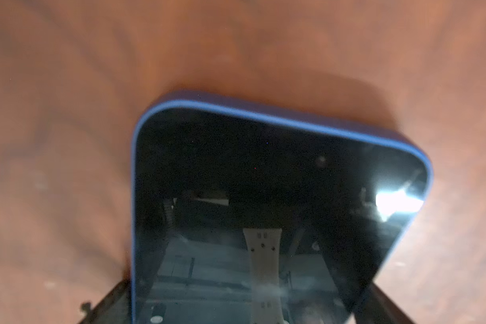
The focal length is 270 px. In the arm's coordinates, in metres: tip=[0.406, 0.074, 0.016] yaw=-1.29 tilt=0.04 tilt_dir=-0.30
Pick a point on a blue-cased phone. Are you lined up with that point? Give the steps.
Blue-cased phone: pixel (241, 157)
Spot straight below the gripper: (245, 279)
Gap right in the image ≈ -0.001 m
Gap up in the image ≈ 0.055 m
Image right, in the arm's axes = (cos(yaw), sin(yaw)) = (cos(-1.29), sin(-1.29)) = (0.277, -0.961)
Image up, in the arm's axes = (-sin(yaw), cos(yaw)) = (0.961, 0.277)
Move = gap right · image right + gap up · image up = -0.001 · (0.277, -0.961) + 0.055 · (0.961, 0.277) = (0.053, 0.016) m
Target = tip + move = (0.406, 0.074) + (0.053, 0.016) = (0.459, 0.090) m
Distance to move = √(0.053² + 0.016²) = 0.055 m
Lined up (within 0.02 m)? 0.055 ≥ 0.02, so no
